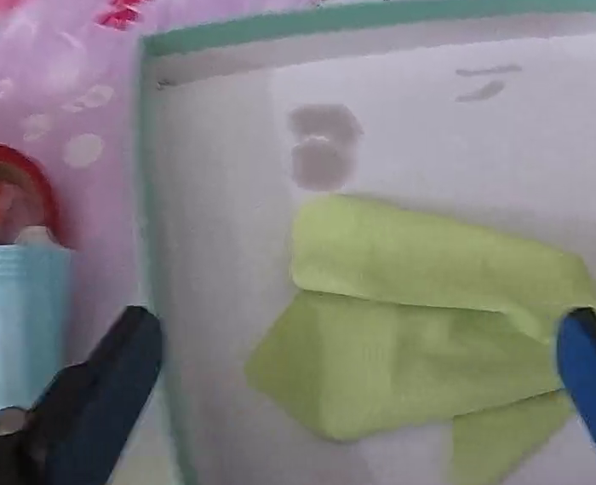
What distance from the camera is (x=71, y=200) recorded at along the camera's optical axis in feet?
0.65

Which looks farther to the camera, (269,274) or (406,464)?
(269,274)

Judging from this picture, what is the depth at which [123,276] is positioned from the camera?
18.5cm

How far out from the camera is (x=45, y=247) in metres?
0.15

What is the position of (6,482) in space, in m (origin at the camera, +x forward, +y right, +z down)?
(0.064, -0.044, 0.037)

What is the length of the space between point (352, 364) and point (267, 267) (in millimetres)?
46

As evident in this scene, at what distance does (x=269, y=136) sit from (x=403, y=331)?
9.7cm

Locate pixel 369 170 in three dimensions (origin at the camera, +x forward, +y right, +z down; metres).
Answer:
(0.205, 0.028, -0.028)

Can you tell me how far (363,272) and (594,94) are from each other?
161 millimetres

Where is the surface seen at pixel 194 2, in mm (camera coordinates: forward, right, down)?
(258, -59, -127)

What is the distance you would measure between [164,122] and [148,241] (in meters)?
0.07

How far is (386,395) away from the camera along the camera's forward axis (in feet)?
0.52

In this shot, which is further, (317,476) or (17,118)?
(17,118)

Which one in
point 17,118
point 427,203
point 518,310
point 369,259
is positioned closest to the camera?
point 518,310

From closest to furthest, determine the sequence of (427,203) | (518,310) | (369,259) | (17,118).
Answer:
1. (518,310)
2. (369,259)
3. (427,203)
4. (17,118)

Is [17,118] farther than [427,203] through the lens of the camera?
Yes

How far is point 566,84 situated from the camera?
0.747 ft

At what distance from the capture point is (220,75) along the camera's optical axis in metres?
0.23

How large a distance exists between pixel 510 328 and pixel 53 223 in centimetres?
16.5

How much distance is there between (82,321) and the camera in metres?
0.18

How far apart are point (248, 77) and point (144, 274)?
112 millimetres

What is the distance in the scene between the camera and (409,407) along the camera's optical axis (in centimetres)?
15.7

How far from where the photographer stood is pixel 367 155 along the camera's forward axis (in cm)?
20.9
